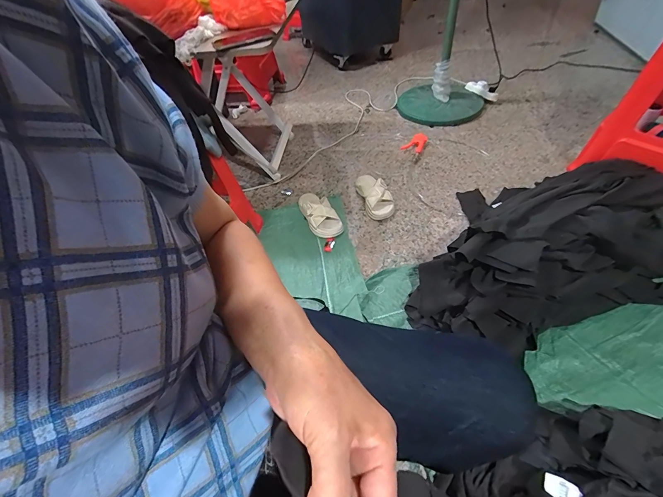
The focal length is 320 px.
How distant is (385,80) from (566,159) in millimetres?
1041

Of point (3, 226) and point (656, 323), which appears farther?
point (656, 323)

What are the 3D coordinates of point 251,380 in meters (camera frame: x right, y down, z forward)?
(-0.072, 0.120, 0.290)

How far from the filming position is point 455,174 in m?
1.218

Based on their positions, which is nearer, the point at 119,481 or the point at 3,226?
the point at 3,226

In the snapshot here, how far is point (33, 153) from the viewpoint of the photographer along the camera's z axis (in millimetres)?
156

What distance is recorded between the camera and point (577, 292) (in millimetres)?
747

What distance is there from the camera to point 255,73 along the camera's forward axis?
5.378 ft

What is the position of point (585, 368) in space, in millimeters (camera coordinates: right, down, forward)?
(585, 277, 741)

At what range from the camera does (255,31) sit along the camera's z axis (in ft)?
2.935

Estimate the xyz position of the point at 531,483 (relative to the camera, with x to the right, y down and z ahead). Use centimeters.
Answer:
(35.0, 41.2, 56.3)

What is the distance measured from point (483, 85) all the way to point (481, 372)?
158.8 cm

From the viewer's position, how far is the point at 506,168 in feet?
4.017

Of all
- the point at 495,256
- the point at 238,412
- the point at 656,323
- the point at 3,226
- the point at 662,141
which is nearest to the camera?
the point at 3,226

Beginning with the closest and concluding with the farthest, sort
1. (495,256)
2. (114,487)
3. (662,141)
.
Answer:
(114,487) → (495,256) → (662,141)

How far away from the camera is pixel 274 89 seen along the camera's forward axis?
1967 millimetres

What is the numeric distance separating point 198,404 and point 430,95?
1633mm

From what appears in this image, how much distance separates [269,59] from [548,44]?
6.049 ft

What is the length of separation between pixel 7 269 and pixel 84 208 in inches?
1.67

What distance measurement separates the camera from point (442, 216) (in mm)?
1095

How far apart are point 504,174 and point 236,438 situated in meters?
1.286

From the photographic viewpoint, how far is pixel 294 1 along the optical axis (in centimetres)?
115.0

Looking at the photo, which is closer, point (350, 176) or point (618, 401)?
point (618, 401)
